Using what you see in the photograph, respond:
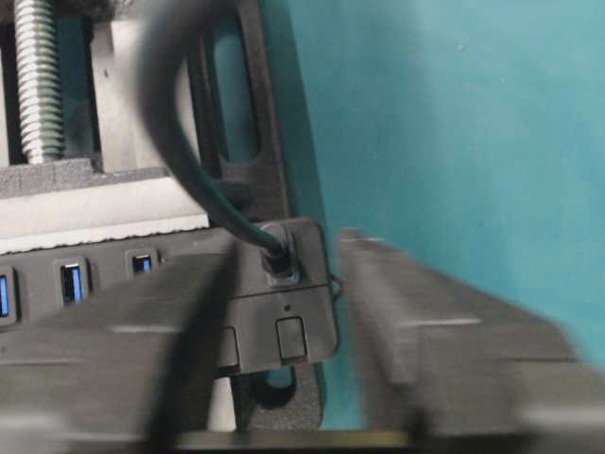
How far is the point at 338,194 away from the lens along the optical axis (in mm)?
253

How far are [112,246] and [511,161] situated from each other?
6.70 inches

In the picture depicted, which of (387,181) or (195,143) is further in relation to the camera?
(387,181)

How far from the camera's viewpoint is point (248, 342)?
185 millimetres

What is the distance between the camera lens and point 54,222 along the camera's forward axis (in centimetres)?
18.6

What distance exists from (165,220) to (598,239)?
18.3cm

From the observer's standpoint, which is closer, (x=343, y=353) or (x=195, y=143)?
(x=195, y=143)

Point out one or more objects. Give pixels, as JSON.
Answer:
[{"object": "USB", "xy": [276, 252]}]

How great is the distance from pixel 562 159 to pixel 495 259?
0.180 feet

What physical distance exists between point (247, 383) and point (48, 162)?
10.5 centimetres

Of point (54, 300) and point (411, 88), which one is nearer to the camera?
point (54, 300)

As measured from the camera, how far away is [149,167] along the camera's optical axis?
0.197m

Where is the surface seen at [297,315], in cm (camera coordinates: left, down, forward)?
(0.1, 2.4, 18.8)

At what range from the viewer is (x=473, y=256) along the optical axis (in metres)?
0.254

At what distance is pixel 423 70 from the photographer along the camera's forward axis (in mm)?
266

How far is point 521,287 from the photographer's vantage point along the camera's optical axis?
25.3cm

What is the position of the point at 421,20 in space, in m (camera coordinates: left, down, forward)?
(-0.054, -0.095, 0.270)

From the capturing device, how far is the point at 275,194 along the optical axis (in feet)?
0.784
